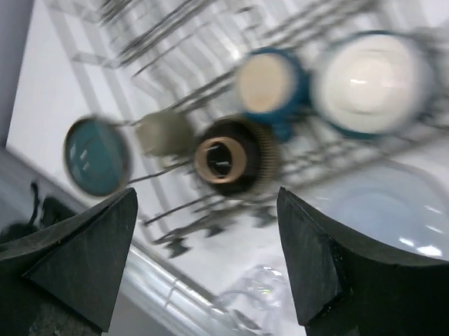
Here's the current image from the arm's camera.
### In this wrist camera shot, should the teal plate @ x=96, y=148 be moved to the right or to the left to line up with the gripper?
Right.

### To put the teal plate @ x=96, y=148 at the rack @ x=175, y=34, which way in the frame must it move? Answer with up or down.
Up.

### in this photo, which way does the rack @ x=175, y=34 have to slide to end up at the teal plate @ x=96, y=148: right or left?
Left.

